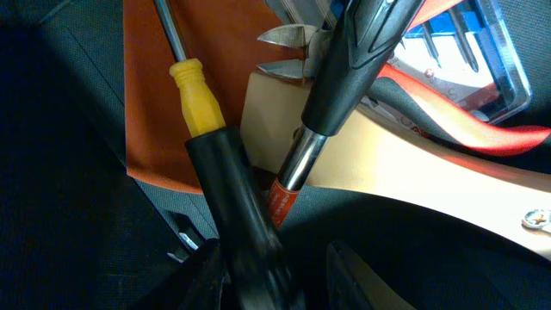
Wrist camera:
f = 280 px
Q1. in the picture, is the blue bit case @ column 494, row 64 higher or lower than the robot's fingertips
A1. Higher

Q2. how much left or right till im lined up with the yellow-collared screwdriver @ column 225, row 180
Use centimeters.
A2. 1.4 to the left

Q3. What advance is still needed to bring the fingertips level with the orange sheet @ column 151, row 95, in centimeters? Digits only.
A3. 3.7

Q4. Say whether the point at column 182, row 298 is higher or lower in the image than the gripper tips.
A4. Lower

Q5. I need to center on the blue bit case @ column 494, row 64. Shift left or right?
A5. right

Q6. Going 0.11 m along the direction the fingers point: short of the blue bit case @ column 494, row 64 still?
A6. No

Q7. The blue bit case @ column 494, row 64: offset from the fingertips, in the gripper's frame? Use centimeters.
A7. 8.7 to the right; 5.6 up; 4.4 forward

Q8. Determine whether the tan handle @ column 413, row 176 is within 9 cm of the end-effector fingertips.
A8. Yes

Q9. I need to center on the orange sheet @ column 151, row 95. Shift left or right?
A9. left

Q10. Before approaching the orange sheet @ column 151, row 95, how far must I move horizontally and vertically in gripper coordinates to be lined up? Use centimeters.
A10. 4.8 to the left; 4.6 up

